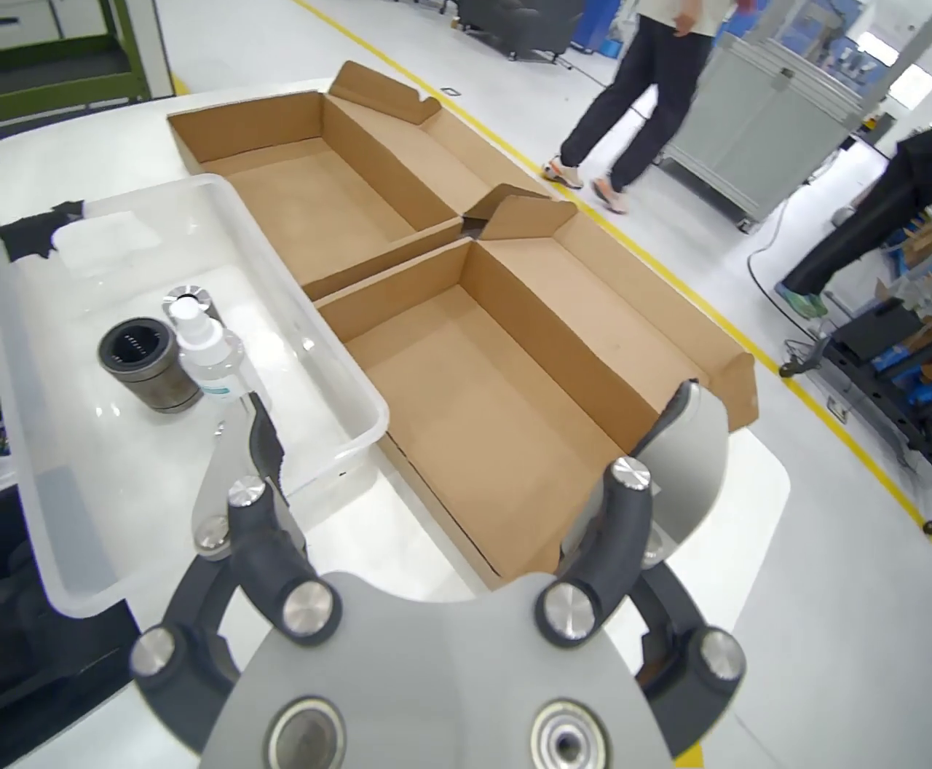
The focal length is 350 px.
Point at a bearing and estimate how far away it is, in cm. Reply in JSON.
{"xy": [145, 365], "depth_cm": 24.2}
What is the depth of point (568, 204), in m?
0.500
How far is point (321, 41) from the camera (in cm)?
207.7
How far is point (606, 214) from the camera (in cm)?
177.9
